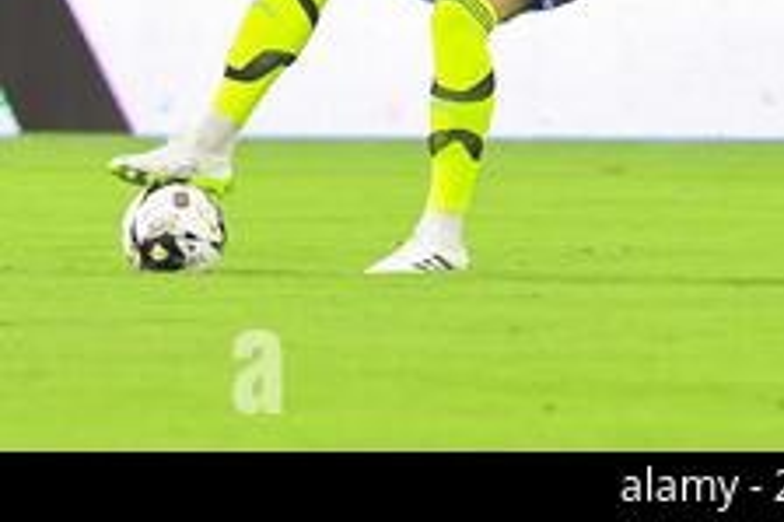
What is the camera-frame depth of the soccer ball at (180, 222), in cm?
1326.6
